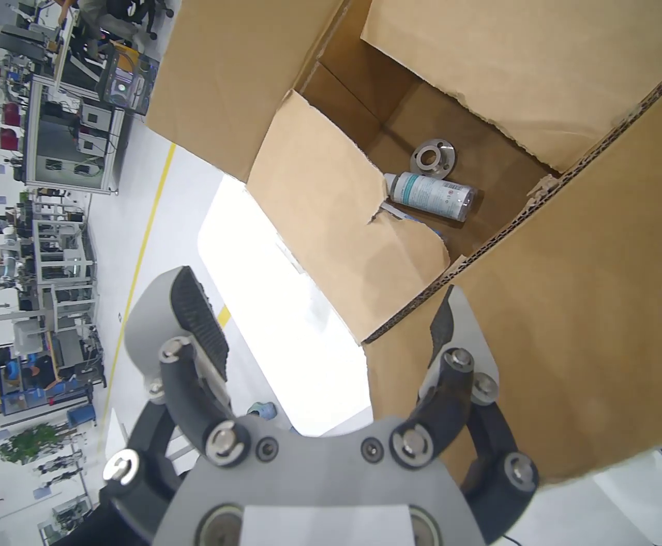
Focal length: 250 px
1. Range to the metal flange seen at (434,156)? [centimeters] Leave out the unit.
31.7
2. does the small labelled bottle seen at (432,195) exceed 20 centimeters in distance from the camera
Yep.
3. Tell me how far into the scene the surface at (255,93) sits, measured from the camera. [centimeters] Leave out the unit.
25.2
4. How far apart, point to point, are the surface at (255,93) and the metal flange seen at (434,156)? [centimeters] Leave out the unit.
22.8
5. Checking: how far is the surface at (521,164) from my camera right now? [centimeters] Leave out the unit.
26.2
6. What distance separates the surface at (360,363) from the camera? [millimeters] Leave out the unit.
407
